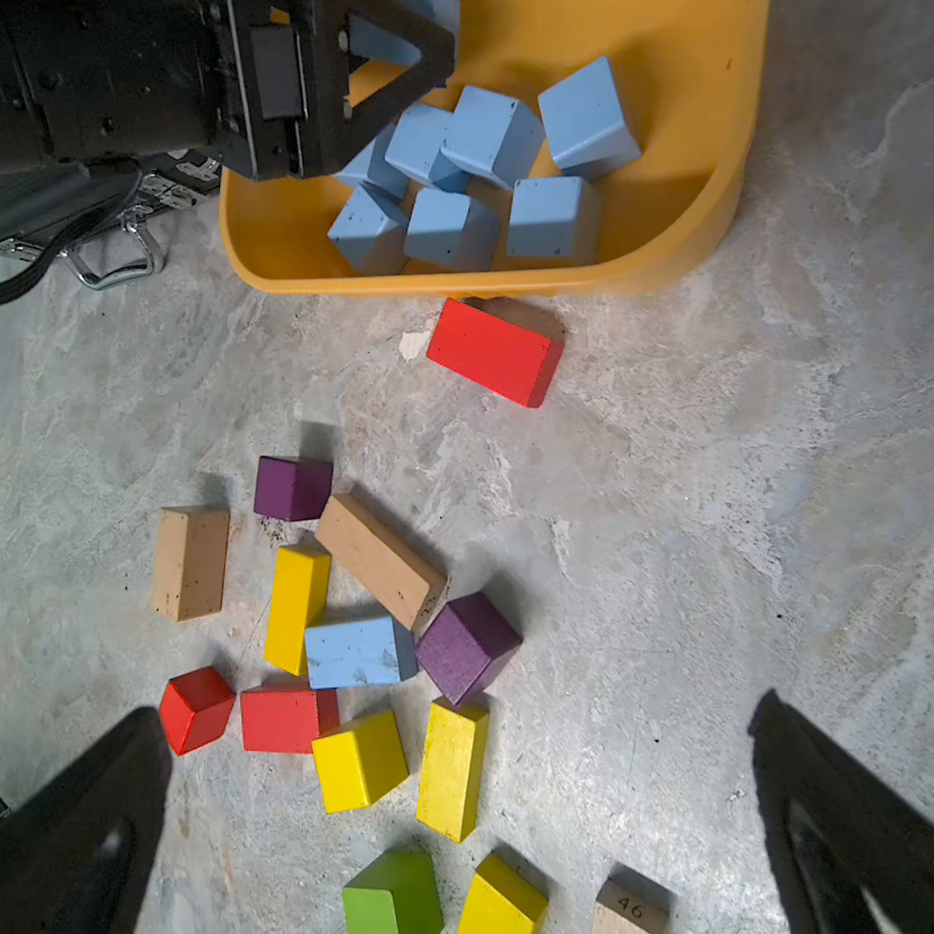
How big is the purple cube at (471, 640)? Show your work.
Physical size ≈ 3.9 cm
Edge pixels: (430, 677), (501, 615)
Size in the image = sqrt((501 - 430)^2 + (677 - 615)^2) = 94 px
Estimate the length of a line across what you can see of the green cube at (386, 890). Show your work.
Physical size ≈ 4.2 cm
Edge pixels: (343, 890), (436, 890)
Size in the image = 436 - 343 = 93 px
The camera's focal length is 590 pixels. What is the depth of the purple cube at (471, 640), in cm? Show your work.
Depth = focal length * physical size / size in the image = 590 * 3.9 / 94 = 24.5 cm
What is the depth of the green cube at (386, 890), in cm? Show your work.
Depth = focal length * physical size / size in the image = 590 * 4.2 / 93 = 26.6 cm
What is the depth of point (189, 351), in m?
0.41
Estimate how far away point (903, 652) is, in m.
0.19
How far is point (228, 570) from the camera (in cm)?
36.5
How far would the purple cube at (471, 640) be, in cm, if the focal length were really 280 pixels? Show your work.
Depth = focal length * physical size / size in the image = 280 * 3.9 / 94 = 11.6 cm
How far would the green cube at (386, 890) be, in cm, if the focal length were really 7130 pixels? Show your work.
Depth = focal length * physical size / size in the image = 7130 * 4.2 / 93 = 322.0 cm
